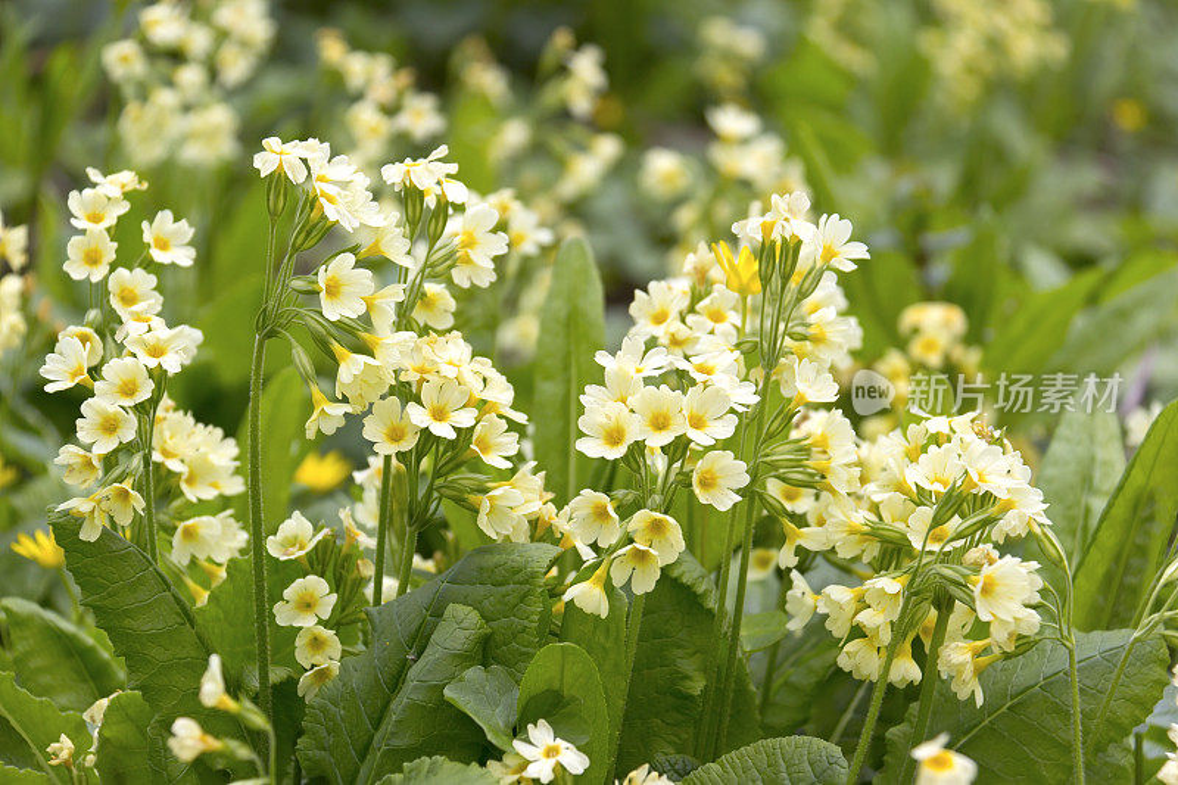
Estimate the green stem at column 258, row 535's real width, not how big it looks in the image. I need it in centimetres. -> 0.4
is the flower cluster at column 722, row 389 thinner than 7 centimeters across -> No.
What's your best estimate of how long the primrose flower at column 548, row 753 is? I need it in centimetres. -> 2.3
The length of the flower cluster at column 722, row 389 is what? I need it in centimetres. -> 15.3
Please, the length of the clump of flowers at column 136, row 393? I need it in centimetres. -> 15.1
